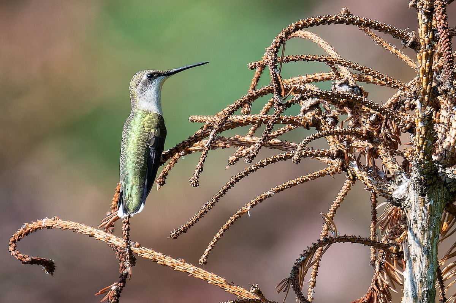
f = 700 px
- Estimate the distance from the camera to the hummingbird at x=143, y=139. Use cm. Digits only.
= 29.2
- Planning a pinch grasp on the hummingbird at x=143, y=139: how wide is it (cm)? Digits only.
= 1.8
